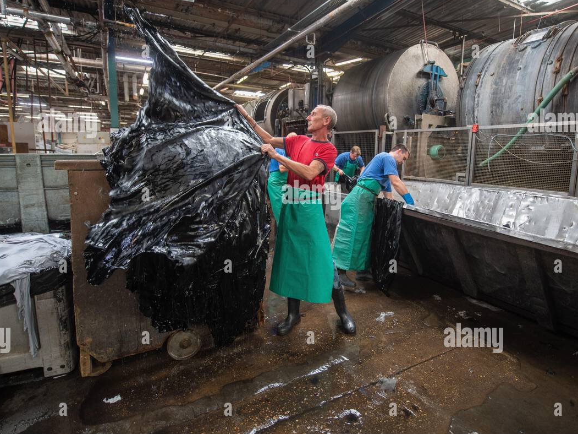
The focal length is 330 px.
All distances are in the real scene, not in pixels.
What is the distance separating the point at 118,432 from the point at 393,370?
191cm

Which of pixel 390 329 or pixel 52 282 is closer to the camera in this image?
pixel 52 282

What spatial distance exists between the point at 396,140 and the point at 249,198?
5353 mm

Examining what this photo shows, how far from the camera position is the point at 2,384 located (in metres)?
2.38

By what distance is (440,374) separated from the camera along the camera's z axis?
244 centimetres

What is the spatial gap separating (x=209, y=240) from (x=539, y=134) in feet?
16.7

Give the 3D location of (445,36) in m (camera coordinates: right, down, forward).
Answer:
(4.27, -4.90, 8.61)

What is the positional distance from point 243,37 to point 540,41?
6.91m

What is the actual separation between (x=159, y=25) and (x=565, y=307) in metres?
9.39

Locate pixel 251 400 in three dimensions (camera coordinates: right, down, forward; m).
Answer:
(-0.25, 1.24, 2.22)

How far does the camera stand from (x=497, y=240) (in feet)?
9.52

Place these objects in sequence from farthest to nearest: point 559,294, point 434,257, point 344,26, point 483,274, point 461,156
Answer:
point 344,26
point 461,156
point 434,257
point 483,274
point 559,294

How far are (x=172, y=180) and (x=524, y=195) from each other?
4346 mm

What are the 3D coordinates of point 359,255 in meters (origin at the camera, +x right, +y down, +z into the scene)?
(0.92, 0.50, 4.15)

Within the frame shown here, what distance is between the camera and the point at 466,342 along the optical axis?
9.43 feet

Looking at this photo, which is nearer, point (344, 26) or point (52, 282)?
point (52, 282)

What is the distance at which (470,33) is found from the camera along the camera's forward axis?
813 centimetres

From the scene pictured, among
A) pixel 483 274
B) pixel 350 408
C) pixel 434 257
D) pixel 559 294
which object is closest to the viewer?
pixel 350 408

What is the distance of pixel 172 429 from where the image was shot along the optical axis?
6.54 feet

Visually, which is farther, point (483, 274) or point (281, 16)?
point (281, 16)

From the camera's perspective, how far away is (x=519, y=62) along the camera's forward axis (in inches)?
214

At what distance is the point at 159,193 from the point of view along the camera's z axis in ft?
6.78

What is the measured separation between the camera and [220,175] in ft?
7.13
